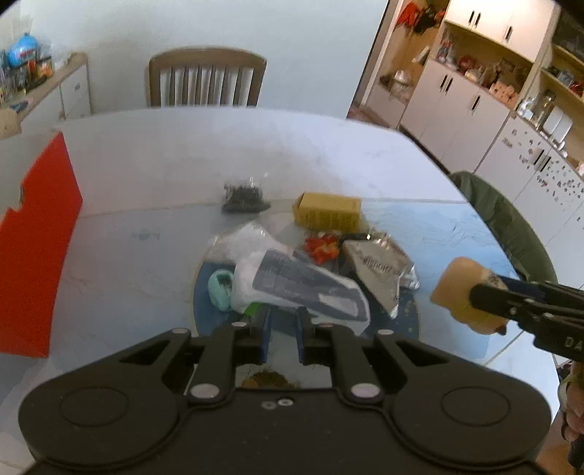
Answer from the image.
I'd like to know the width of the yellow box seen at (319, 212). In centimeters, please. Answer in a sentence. The true width of the yellow box seen at (319, 212) is 4cm.
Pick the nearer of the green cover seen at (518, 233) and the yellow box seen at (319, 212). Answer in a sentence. Checking the green cover seen at (518, 233) against the yellow box seen at (319, 212), the one with less depth is the yellow box.
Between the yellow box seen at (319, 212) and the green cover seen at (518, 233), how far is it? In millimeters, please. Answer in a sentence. The Euclidean distance from the green cover seen at (518, 233) to the yellow box seen at (319, 212) measures 547mm.
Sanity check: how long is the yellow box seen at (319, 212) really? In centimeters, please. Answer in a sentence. Measured along its longest side, the yellow box seen at (319, 212) is about 8cm.
